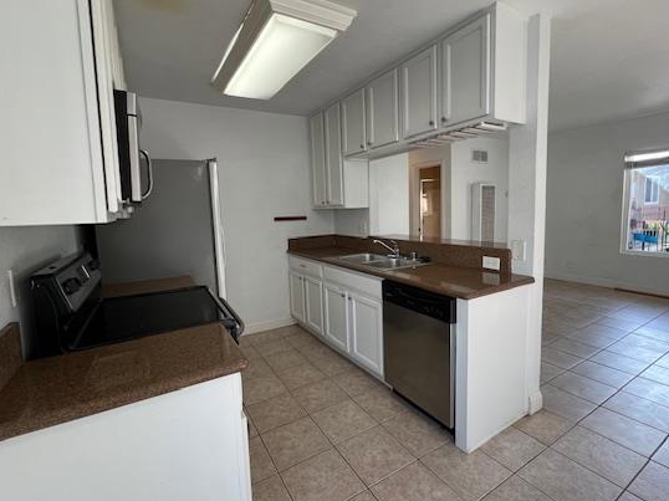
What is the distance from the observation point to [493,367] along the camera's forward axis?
74.8 inches

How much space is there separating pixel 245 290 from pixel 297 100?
2.08m

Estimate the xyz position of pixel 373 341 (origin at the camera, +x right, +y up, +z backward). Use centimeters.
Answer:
(30, -69, -251)

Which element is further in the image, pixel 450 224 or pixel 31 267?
pixel 450 224

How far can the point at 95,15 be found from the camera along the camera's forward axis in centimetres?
77

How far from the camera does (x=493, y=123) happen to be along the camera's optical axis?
191 cm

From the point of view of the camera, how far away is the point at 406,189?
3.83 meters

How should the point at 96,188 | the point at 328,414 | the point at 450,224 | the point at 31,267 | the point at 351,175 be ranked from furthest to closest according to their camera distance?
1. the point at 450,224
2. the point at 351,175
3. the point at 328,414
4. the point at 31,267
5. the point at 96,188

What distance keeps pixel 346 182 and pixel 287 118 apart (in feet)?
3.62

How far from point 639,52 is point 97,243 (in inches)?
169

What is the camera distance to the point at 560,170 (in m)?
5.31

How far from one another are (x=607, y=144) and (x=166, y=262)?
6.07 meters

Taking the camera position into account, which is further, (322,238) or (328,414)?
(322,238)

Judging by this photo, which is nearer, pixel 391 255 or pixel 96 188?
pixel 96 188

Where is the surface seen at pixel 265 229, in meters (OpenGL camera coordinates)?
(-0.78, 0.25, -3.70)

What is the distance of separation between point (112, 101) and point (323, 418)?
6.90ft

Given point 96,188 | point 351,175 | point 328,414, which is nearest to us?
point 96,188

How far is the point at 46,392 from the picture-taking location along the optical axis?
0.97 m

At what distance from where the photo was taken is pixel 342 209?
3.94m

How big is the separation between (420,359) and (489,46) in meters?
1.88

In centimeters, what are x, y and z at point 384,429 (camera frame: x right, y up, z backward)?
(32, -112, -209)

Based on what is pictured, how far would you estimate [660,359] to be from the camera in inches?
110

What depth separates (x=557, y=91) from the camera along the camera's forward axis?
130 inches
